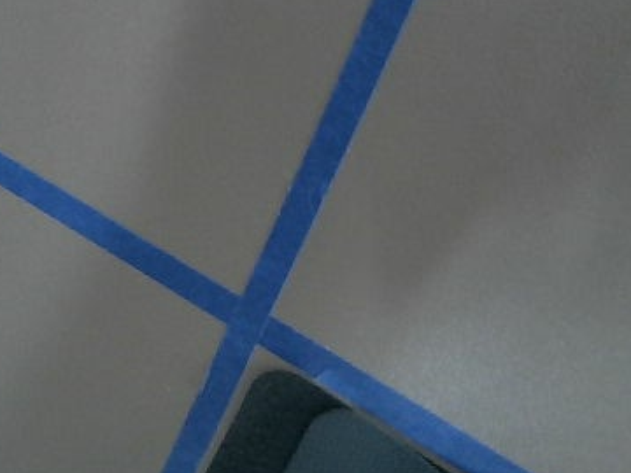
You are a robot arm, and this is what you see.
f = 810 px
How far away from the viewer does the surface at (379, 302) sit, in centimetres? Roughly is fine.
22 cm, roughly.
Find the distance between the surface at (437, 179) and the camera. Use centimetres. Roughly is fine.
Looks like 21 cm.
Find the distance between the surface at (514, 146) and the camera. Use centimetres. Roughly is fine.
The surface at (514, 146) sits about 20 cm away.
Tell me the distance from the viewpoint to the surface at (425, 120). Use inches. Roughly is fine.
The surface at (425, 120) sits about 8 in away.
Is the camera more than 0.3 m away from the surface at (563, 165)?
No
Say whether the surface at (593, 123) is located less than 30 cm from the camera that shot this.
Yes
